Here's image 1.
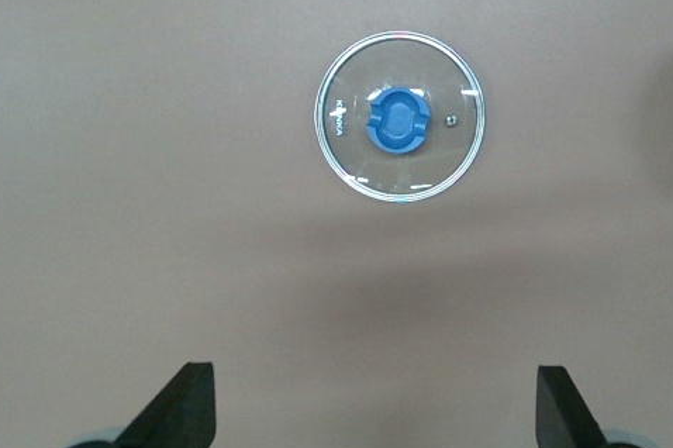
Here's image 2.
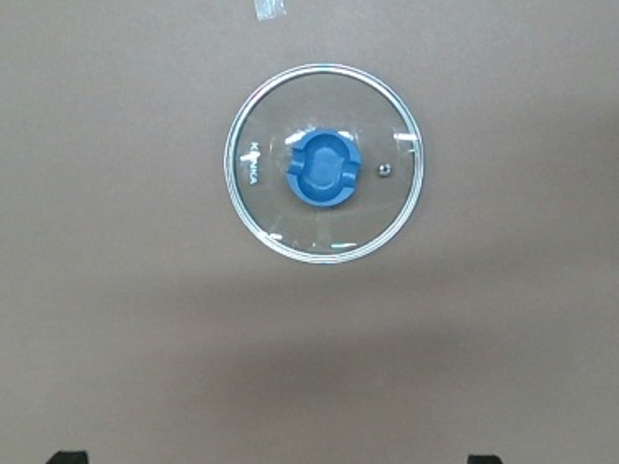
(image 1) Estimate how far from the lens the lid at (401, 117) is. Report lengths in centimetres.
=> 50.9cm
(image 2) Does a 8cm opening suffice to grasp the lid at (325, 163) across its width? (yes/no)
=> no
